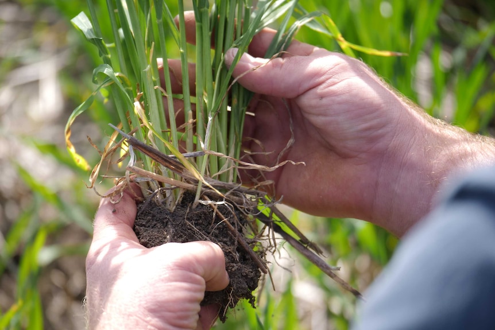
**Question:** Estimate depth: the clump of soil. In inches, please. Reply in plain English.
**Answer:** 17.1 inches.

